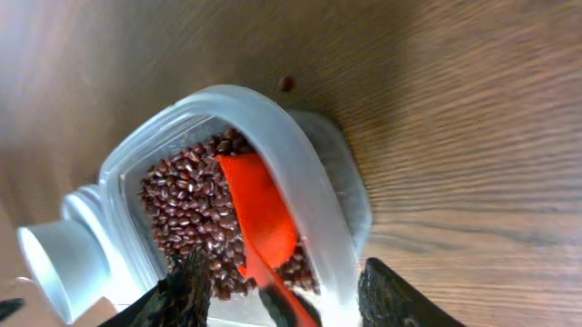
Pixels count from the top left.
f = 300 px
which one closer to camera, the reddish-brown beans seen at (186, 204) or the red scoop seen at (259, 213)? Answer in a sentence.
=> The closer one is the red scoop.
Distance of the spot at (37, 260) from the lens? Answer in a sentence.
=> The camera is 35.9 centimetres from the spot at (37, 260).
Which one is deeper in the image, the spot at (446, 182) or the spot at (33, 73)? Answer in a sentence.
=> The spot at (33, 73) is further away.
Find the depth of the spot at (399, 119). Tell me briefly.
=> About 13.9 centimetres from the camera.
